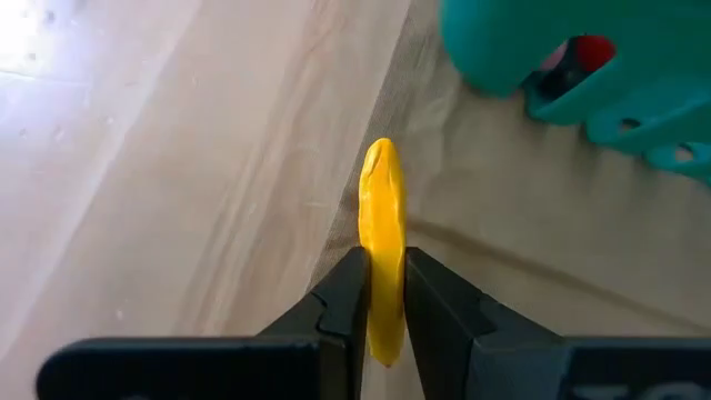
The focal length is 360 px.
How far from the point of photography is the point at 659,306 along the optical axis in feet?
0.449

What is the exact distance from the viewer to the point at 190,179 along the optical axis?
0.441ft

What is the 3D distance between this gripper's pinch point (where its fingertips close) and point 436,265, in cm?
2.0

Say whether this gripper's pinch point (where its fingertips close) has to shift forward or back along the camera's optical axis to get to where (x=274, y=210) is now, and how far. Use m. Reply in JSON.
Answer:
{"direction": "forward", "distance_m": 0.025}

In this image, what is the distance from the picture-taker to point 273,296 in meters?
0.126

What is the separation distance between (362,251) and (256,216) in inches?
2.01

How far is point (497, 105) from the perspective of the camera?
0.153m

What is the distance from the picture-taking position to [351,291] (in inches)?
2.95

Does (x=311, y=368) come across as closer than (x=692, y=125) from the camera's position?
Yes

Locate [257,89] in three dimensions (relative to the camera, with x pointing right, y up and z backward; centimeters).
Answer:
(-4.1, 4.6, -14.6)

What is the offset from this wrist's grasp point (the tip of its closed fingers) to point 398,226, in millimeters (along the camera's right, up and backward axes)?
(1, 13, 6)

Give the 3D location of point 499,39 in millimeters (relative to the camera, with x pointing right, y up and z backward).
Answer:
(46, 53, -116)

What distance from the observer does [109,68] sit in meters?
0.143

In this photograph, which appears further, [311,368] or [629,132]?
[629,132]

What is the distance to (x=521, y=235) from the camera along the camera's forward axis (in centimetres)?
14.0

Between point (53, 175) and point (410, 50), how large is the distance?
0.148 metres

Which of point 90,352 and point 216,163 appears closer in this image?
point 90,352

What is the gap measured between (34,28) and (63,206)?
0.254ft

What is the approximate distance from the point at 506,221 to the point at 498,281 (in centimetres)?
2.4

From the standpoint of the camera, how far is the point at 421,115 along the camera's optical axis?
14.9cm

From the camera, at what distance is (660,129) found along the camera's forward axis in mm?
118

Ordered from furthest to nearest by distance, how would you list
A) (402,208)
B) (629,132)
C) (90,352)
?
(629,132) → (402,208) → (90,352)

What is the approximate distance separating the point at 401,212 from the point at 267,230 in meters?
0.053

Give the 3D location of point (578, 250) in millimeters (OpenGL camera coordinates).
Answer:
(86, -19, -140)

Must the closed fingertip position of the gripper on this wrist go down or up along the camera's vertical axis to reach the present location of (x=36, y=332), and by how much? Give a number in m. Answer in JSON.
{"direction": "down", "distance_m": 0.024}

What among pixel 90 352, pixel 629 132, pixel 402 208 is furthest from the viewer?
pixel 629 132

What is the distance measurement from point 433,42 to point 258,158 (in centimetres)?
9.2
